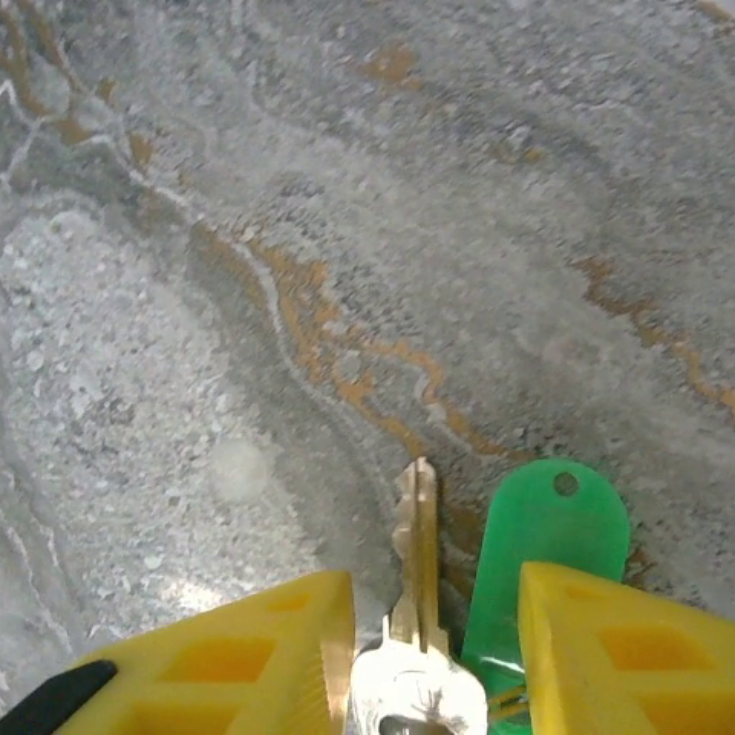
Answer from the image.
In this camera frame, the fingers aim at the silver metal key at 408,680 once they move down.
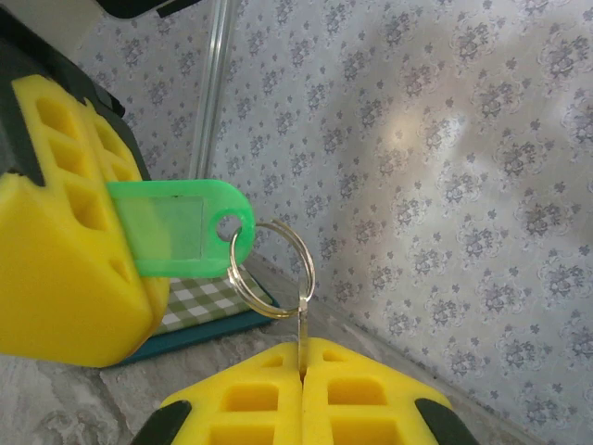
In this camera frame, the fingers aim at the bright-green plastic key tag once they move up.
